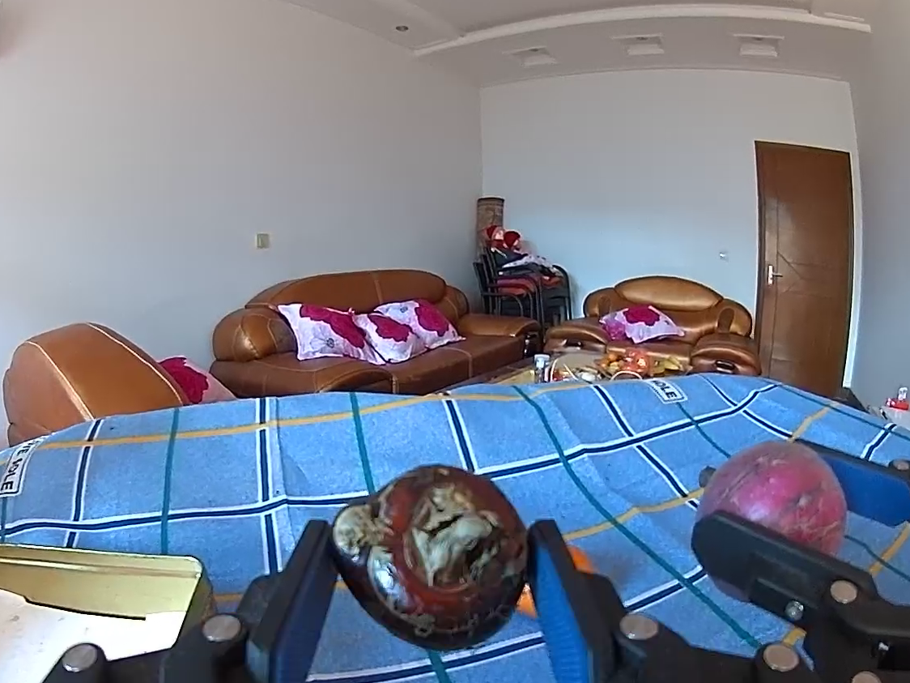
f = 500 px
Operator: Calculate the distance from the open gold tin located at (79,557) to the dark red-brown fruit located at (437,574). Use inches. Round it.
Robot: 9
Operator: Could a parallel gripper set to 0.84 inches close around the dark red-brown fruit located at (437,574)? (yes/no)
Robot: no
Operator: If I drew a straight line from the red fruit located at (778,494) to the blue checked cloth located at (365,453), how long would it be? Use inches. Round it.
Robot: 12
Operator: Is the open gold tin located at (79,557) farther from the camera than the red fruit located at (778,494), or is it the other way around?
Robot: open gold tin
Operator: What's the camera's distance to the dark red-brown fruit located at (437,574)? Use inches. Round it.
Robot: 4
